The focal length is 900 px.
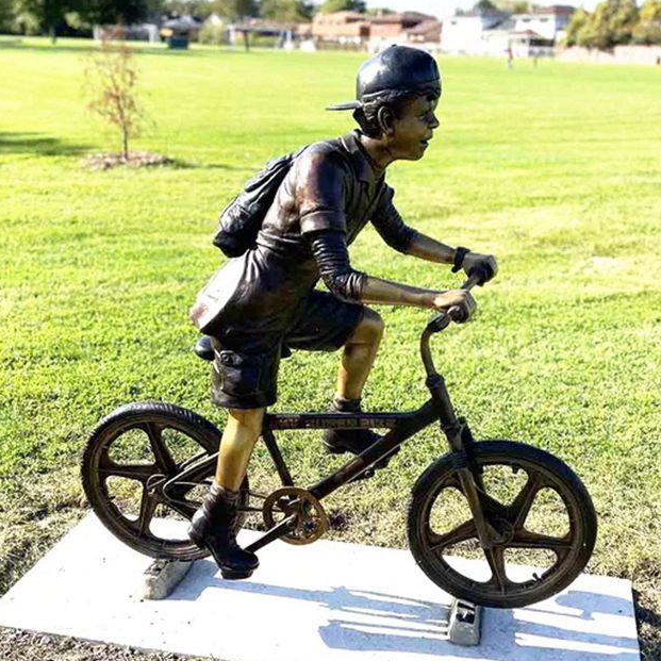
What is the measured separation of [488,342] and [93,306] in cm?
309

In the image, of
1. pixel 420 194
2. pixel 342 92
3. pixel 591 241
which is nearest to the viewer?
pixel 591 241

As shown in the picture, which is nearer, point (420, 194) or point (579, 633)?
point (579, 633)

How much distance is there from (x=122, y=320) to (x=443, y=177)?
7897mm

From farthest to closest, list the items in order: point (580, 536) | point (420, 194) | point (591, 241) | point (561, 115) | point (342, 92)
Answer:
point (342, 92), point (561, 115), point (420, 194), point (591, 241), point (580, 536)

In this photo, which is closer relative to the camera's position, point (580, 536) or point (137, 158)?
point (580, 536)

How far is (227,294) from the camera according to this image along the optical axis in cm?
312

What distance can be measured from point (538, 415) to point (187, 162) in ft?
33.4

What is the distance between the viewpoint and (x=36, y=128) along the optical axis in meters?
18.4

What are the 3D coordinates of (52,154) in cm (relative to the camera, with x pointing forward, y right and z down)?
(1476, -455, -288)

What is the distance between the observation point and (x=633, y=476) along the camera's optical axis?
4618 mm

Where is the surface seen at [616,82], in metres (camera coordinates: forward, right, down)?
(40.90, 13.15, -11.39)

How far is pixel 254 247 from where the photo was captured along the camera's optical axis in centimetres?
316

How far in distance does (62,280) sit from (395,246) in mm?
5126

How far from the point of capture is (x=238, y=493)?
3.41 metres

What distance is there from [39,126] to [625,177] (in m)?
11.9

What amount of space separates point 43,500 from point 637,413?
134 inches

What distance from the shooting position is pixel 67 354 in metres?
6.08

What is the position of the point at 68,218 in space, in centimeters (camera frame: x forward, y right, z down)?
(1016, -296, -126)

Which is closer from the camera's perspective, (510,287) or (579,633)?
(579,633)

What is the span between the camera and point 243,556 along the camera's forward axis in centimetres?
343

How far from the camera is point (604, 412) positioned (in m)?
5.37

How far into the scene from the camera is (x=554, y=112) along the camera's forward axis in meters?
25.0
